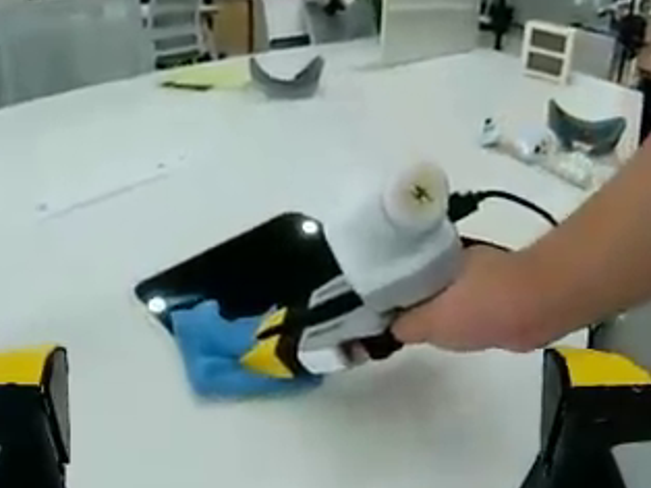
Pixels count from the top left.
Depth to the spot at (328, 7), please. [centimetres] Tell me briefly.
Estimated at 160.3 cm.

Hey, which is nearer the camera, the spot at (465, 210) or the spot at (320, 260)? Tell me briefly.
It looks like the spot at (465, 210) is nearer.

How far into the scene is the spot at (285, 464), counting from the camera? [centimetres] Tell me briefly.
About 28.5 cm from the camera.

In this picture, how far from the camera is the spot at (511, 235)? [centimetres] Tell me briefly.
Around 53.6 cm.

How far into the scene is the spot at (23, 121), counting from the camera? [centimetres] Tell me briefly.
77.6 cm from the camera.

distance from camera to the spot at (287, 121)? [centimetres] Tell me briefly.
Roughly 82.7 cm from the viewpoint.

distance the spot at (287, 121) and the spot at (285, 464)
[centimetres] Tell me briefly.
It's about 67.2 cm.

